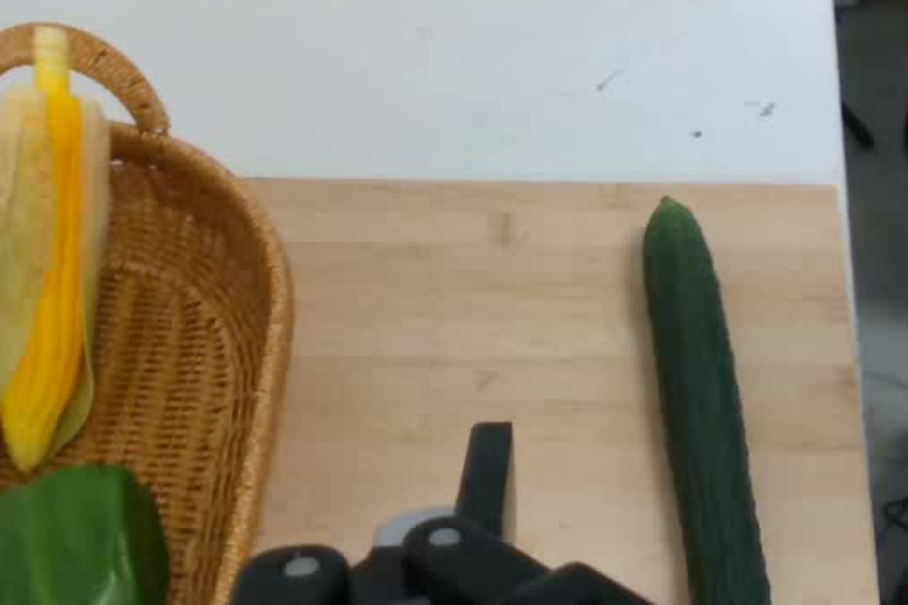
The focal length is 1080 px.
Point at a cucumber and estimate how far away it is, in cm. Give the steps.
Position in the image: (702, 416)
Endpoints: (664, 415), (740, 404)
Span in pixels = sqrt((740 - 664)^2 + (415 - 404)^2) = 77 px
Physical span: about 3.7 cm
Distance from the camera = focal length * physical span / span in pixels = 1080 * 3.7 / 77 = 51.9 cm
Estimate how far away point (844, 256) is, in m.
0.595
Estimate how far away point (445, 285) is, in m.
0.593
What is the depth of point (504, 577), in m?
0.126
